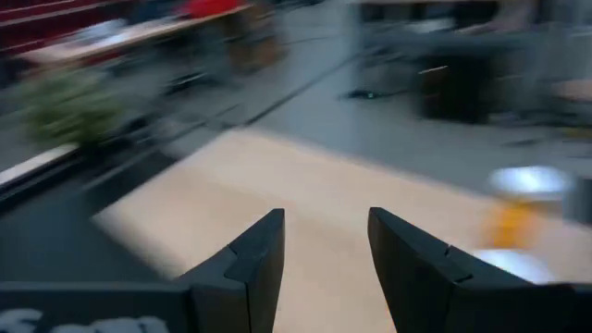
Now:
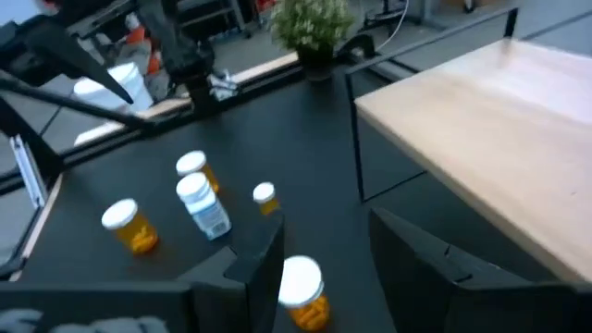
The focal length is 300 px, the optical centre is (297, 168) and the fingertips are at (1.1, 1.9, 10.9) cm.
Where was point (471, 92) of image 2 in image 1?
[215, 183]
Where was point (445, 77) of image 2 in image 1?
[186, 172]
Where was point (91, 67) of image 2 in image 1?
out of view
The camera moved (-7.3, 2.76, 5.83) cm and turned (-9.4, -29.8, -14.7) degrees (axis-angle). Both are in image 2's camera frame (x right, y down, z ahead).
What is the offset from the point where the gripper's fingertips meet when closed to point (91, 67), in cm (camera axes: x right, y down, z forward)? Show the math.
Same point in image 1: out of view, so can't triangulate
Estimated depth: about 24.7 cm
Right of the camera: about -17.2 cm
Down from the camera: about -8.4 cm
Offset = (right, down, depth) - fingertips = (-17.2, -8.4, 24.7) - (1.1, 1.9, 10.9) = (-18.3, -10.3, 13.8) cm
Is that point where the fingertips would close? no
